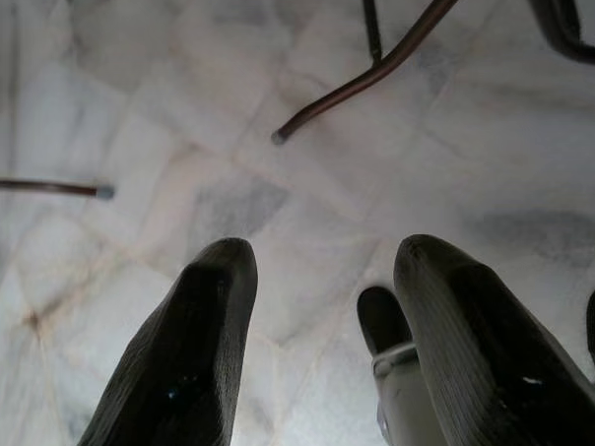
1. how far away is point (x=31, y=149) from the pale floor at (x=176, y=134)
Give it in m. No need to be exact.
0.37 meters
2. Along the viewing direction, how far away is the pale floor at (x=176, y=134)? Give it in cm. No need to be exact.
83 centimeters
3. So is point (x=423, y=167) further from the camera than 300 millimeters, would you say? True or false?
True
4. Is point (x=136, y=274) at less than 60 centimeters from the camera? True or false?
False
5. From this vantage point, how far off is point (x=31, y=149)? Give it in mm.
909 millimeters
